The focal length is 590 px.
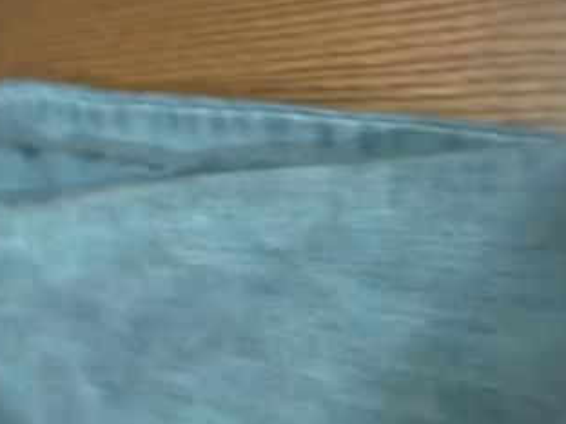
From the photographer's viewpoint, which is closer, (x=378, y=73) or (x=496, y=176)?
(x=496, y=176)

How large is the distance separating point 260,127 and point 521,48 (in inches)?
3.69

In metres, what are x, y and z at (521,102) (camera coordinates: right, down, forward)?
(0.076, -0.035, 0.193)

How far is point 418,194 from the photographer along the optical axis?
0.600 ft

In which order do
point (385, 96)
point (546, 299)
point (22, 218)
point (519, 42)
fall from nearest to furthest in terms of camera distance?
1. point (546, 299)
2. point (519, 42)
3. point (385, 96)
4. point (22, 218)

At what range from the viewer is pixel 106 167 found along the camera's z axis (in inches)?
10.58

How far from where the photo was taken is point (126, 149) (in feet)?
0.872

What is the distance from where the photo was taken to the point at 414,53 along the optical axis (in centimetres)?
21.2

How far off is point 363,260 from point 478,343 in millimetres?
43

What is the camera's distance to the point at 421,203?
0.182 m

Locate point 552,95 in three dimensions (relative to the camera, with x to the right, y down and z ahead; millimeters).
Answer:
(84, -36, 189)

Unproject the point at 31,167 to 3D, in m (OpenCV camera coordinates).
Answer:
(-0.127, -0.022, 0.294)

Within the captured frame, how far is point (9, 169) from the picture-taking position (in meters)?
0.300

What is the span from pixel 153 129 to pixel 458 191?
0.138 meters

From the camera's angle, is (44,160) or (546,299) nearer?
(546,299)

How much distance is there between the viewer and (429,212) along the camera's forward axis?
181 millimetres

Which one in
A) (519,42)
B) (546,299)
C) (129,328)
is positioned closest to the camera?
(546,299)

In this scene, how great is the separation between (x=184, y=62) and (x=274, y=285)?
11.3 cm

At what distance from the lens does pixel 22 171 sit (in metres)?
0.296

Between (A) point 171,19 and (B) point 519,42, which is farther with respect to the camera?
(A) point 171,19

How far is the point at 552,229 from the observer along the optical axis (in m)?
0.165

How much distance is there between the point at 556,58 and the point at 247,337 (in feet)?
0.456

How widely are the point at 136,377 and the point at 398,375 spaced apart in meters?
0.116
